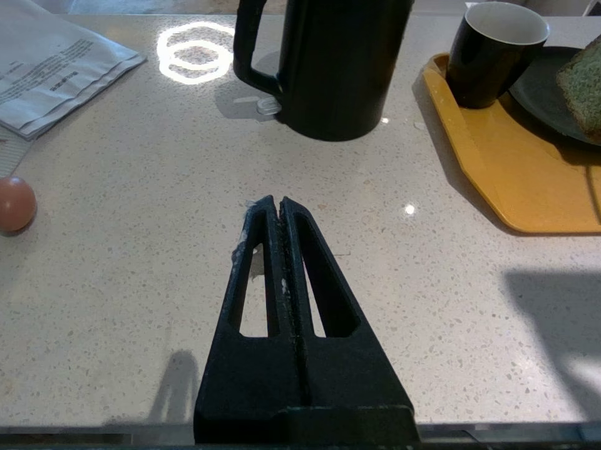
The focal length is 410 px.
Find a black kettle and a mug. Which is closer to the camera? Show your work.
Black kettle: pixel (343, 33), depth ~ 38.3 cm
Mug: pixel (510, 30), depth ~ 48.5 cm
Compare the depths: 38.3 < 48.5
Answer: black kettle
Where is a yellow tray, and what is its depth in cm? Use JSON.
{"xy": [557, 185], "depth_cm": 44.8}
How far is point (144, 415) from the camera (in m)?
0.313
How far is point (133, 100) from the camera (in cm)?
52.4
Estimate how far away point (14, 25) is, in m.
0.601
